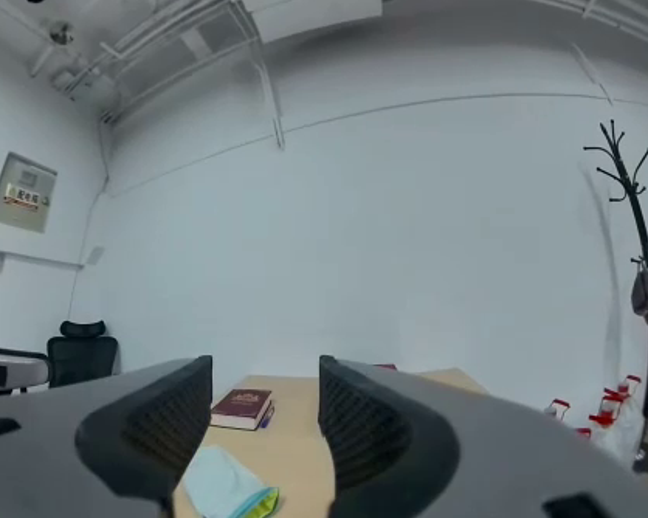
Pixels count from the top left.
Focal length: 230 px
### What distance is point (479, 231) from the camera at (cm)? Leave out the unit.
107

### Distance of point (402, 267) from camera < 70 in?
Yes

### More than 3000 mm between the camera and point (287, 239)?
No

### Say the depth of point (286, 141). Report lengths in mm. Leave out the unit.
1271

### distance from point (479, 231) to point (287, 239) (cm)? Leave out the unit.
93

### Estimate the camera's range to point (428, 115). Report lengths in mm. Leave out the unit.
1185

